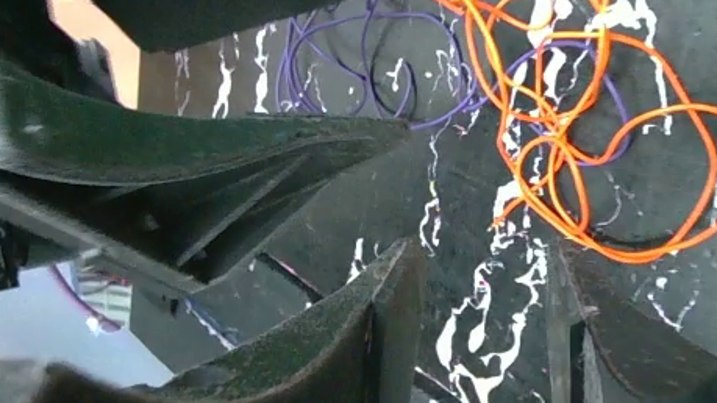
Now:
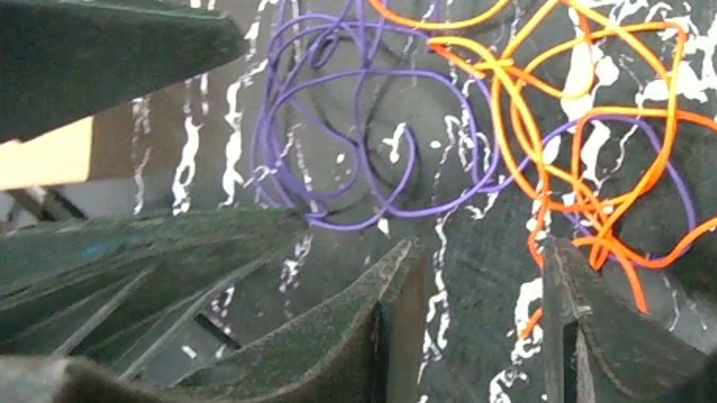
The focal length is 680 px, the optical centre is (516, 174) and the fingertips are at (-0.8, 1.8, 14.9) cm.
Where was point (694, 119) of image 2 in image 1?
[630, 43]
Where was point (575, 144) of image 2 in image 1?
[537, 68]
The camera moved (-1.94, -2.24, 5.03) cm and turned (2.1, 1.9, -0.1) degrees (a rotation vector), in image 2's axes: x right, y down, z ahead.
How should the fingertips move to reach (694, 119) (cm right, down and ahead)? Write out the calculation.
Match in image 1: (630, 43)
Lens distortion: small
With the camera's turn undone = (630, 43) rotated by (-2.1, -1.9, 0.1) degrees = (606, 69)
Disparity in x = 606 - 694 = -88 px
Pixels from centre = 606 - 516 = 90 px
Depth = (focal length * move right - pixels from centre * move ahead) / disparity = (680 * (-1.94) - 90 * 5.03) / (-88) = (-1319.2 - 452.7) / (-88) = -1771.9 / (-88) = 20.1 cm
Right of the camera = (x - centre x) * depth / focal length = (694 - 516) * 20.1 / 680 = 5.3 cm
Down from the camera = (y - centre y) * depth / focal length = (119 - 174) * 20.1 / 680 = -1.6 cm
From the fingertips = (right, down, depth) - fingertips = (5.3, -1.6, 20.1) - (-0.8, 1.8, 14.9) = (6.1, -3.4, 5.2) cm
Between the fingers? no
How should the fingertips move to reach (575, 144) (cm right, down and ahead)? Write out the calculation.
Match in image 1: (537, 68)
Lens distortion: small
With the camera's turn undone = (537, 68) rotated by (-2.1, -1.9, 0.1) degrees = (515, 93)
Disparity in x = 515 - 575 = -60 px
Pixels from centre = 515 - 516 = -1 px
Depth = (focal length * move right - pixels from centre * move ahead) / disparity = (680 * (-1.94) - (-1) * 5.03) / (-60) = (-1319.2 - (-5.03)) / (-60) = -1314.17 / (-60) = 21.9 cm
Right of the camera = (x - centre x) * depth / focal length = (575 - 516) * 21.9 / 680 = 1.9 cm
Down from the camera = (y - centre y) * depth / focal length = (144 - 174) * 21.9 / 680 = -1.0 cm
From the fingertips = (right, down, depth) - fingertips = (1.9, -1.0, 21.9) - (-0.8, 1.8, 14.9) = (2.7, -2.8, 7.0) cm
Between the fingers? no
